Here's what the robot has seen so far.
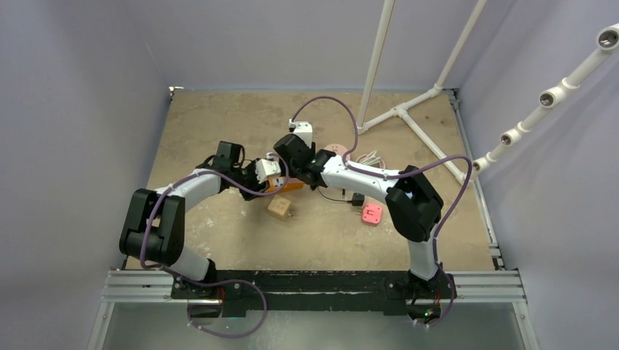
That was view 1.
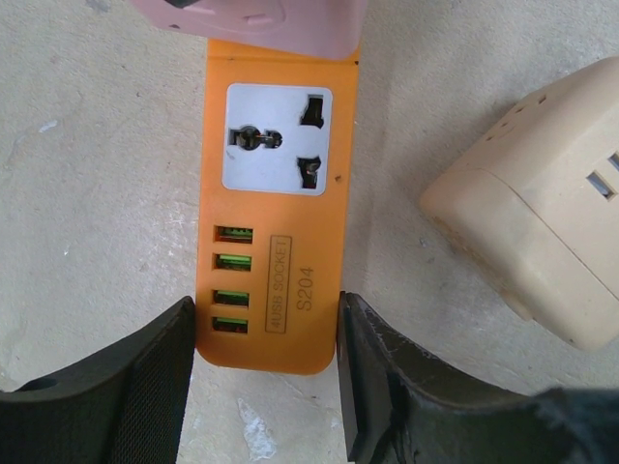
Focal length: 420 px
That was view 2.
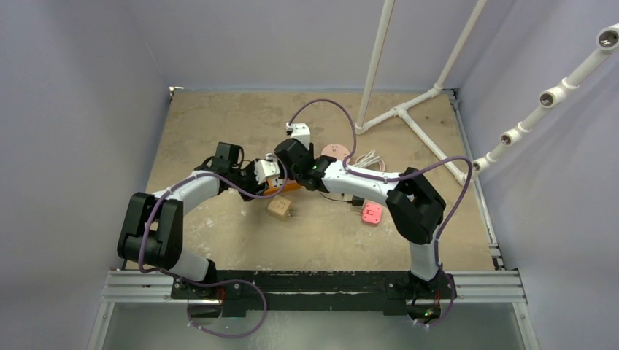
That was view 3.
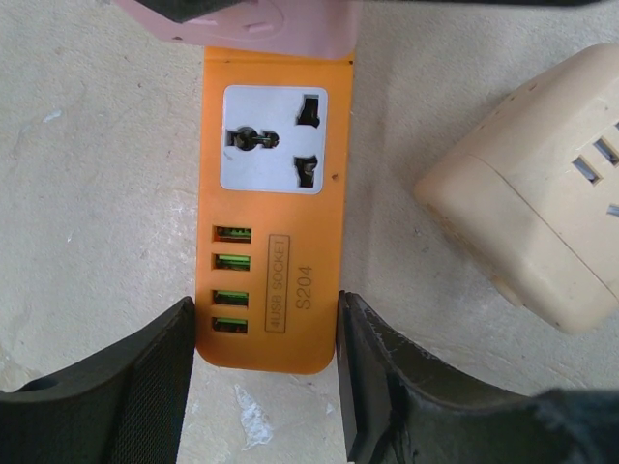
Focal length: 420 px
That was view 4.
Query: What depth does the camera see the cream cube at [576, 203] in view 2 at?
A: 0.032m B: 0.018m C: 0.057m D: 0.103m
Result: D
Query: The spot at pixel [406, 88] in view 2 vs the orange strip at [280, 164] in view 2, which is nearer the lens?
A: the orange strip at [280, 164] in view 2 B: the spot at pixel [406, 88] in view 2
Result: A
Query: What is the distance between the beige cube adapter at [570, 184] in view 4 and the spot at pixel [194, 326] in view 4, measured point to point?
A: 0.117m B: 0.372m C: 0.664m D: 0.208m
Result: A
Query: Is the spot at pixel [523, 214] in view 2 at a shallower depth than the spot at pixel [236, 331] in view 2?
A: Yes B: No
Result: A
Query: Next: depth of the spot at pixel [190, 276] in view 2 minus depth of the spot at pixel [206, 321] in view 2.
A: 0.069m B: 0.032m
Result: B
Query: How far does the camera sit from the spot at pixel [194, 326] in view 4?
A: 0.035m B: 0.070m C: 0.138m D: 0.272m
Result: C
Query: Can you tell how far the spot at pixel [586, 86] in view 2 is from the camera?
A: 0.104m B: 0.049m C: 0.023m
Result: A
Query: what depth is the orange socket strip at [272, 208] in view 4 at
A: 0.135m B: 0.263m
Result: A
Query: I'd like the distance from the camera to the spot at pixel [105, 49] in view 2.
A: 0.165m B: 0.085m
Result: A
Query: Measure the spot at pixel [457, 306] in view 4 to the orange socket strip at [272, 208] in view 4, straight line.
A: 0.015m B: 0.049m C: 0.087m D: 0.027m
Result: C
